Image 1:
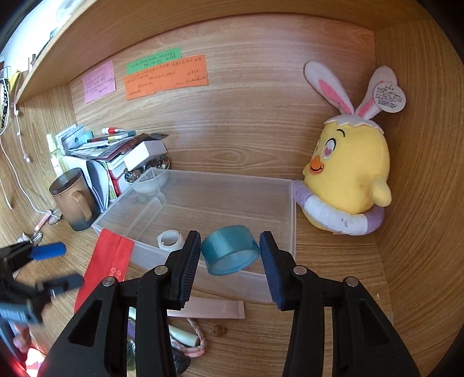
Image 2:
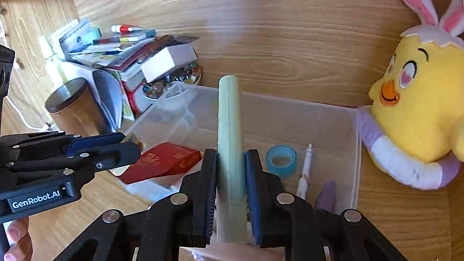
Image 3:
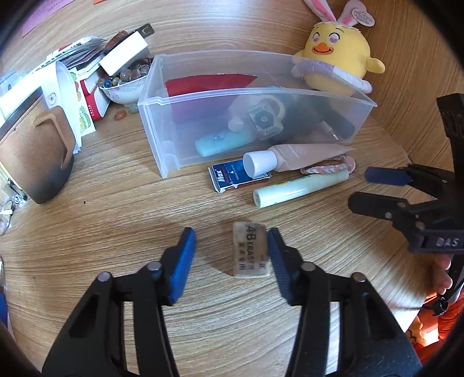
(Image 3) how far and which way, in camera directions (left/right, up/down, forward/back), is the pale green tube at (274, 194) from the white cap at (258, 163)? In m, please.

0.012 metres right / 0.025 metres down / 0.003 metres back

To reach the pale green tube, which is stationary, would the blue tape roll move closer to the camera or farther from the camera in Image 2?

closer

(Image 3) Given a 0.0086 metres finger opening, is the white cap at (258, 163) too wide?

yes

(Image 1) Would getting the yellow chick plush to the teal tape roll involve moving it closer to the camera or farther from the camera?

closer

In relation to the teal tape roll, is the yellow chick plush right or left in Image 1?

right

